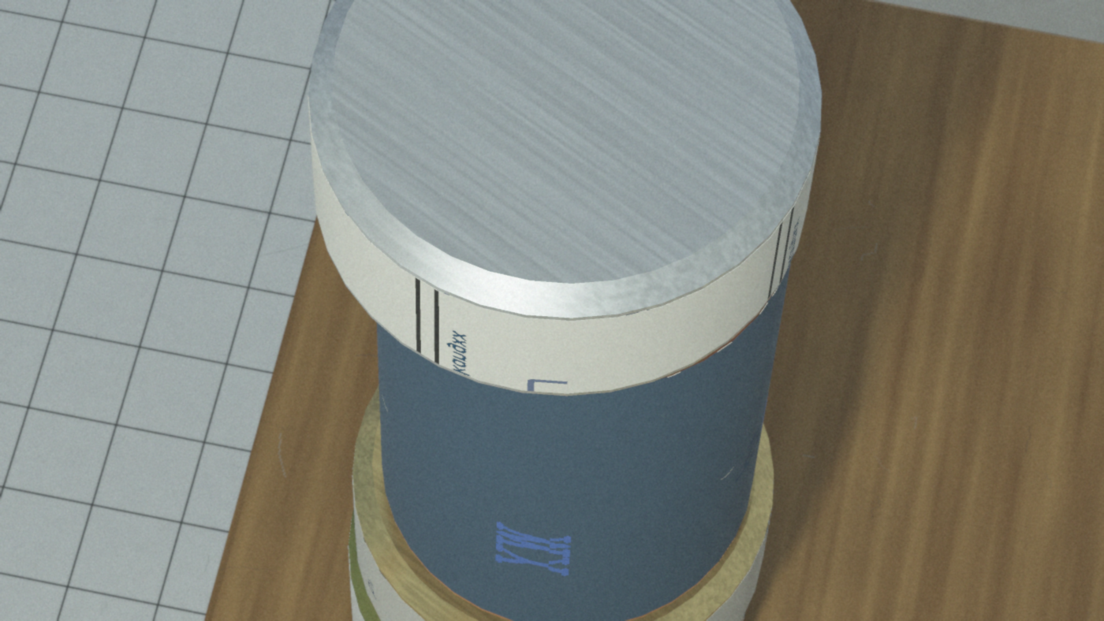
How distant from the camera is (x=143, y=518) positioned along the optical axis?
5.063 feet

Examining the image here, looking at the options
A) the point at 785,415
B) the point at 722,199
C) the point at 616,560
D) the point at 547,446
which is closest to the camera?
the point at 722,199

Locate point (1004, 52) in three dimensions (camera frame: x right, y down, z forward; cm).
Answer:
(10.8, -6.2, 84.3)

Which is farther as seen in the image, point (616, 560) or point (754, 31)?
point (616, 560)

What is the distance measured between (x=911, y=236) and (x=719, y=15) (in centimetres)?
23.9

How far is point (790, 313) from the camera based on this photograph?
31.78 inches

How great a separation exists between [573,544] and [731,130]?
4.25 inches

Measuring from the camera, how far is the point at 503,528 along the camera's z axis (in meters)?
0.65

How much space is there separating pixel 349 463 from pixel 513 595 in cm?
11.8

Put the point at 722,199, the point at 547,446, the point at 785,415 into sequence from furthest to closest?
the point at 785,415 > the point at 547,446 > the point at 722,199

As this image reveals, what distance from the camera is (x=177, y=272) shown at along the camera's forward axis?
160.3cm

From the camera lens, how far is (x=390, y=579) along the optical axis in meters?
0.70

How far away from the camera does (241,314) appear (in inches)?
62.73

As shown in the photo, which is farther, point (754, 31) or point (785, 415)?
point (785, 415)

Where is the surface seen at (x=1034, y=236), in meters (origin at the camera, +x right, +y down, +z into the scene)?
(0.112, -0.017, 0.819)

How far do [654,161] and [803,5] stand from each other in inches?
11.10

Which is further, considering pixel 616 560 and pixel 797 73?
pixel 616 560

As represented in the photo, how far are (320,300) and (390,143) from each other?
23.4 cm

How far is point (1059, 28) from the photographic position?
1115 mm

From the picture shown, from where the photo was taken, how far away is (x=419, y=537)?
68.3cm

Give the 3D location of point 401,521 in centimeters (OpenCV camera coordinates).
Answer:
(-2.9, 4.1, 69.0)

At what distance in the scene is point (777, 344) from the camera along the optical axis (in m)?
0.80

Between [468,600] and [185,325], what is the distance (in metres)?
0.92
